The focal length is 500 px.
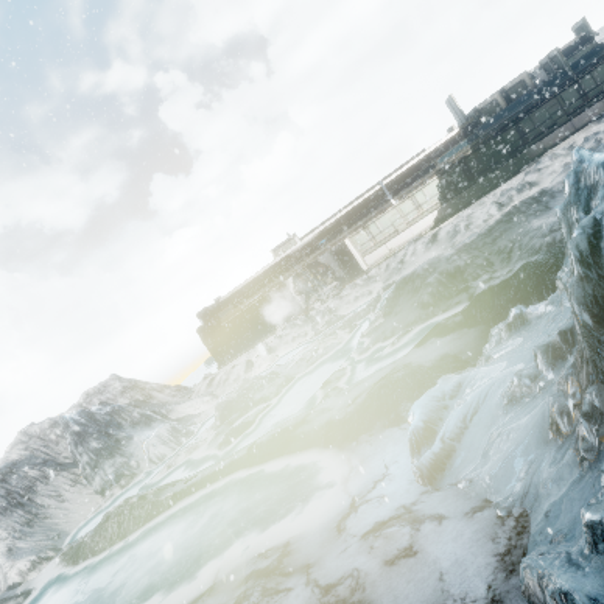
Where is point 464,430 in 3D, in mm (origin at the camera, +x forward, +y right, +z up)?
(9228, 2860, -2358)

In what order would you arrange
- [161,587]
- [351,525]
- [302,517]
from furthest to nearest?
[161,587], [302,517], [351,525]

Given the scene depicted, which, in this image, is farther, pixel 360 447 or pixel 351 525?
pixel 360 447

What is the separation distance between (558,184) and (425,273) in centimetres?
596

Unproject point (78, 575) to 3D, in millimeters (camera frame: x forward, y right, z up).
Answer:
(16632, -8273, -10179)

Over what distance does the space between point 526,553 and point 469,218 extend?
27.2 m

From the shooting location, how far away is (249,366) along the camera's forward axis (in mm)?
34177

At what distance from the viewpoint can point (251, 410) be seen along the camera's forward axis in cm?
2358

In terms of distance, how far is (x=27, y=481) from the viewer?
26.1m

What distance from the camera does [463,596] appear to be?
601 centimetres

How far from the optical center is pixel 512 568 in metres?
6.01

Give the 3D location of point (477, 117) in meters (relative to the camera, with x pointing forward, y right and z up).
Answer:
(36.58, 11.30, 11.96)

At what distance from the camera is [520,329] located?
11.2 m

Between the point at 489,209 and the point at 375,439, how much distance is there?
22294 mm

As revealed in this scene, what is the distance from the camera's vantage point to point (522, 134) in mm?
34588

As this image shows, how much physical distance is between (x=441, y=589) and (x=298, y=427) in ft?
32.2

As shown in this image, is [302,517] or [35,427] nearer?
[302,517]

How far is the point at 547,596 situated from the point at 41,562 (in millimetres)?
22020

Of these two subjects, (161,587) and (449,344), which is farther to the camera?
(449,344)

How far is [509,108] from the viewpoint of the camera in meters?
34.5

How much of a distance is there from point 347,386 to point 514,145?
23.8m

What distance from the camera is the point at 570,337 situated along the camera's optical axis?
7638mm

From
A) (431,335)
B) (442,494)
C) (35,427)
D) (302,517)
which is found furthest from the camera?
(35,427)
